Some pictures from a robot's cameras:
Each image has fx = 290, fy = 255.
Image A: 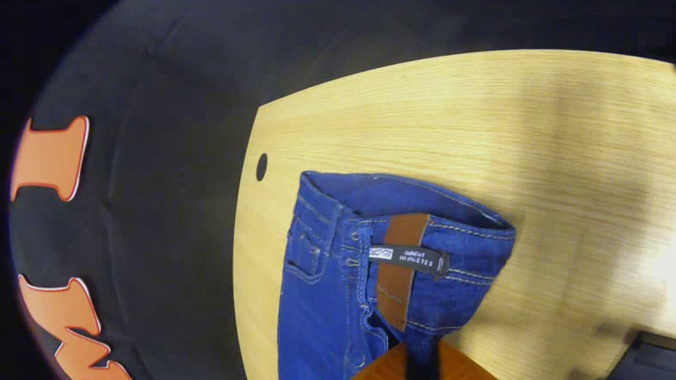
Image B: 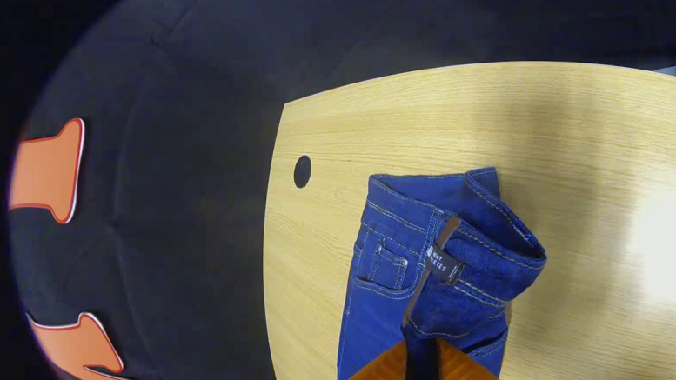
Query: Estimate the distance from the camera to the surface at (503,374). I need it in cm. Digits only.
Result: 16.5
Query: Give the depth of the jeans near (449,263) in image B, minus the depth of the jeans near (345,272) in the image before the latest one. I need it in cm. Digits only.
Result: -13.8
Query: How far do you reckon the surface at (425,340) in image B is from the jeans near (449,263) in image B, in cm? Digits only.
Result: 4.9
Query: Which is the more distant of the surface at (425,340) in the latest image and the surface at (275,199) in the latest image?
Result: surface at (275,199) in the latest image
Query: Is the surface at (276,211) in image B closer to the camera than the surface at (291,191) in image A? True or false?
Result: False
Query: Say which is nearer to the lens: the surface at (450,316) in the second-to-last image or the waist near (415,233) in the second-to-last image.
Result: surface at (450,316) in the second-to-last image
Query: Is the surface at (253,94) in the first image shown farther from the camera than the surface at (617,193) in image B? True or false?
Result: True
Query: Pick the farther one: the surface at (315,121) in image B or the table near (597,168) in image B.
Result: surface at (315,121) in image B
